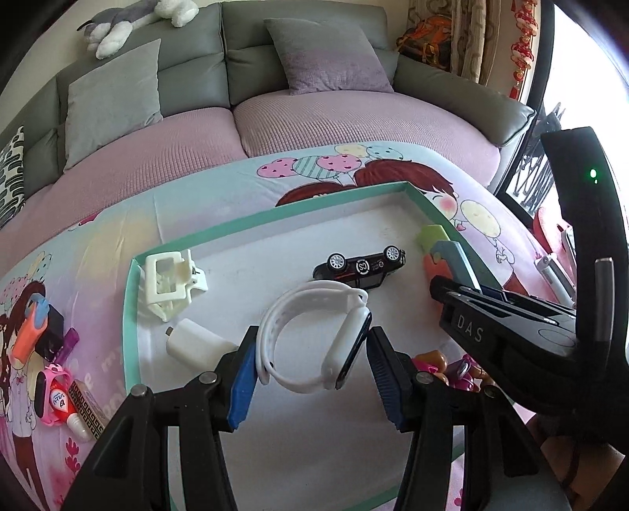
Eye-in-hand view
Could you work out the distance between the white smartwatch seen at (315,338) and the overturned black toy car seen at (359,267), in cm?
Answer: 6.0 centimetres
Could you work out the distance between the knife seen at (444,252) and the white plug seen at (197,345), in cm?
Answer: 18.7 centimetres
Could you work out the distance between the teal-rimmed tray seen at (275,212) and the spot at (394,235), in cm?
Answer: 11.6 centimetres
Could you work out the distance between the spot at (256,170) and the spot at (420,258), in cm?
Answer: 23.6 centimetres
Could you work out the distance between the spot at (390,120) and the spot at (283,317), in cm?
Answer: 54.9 centimetres
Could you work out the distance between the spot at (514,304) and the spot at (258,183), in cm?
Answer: 29.1 centimetres
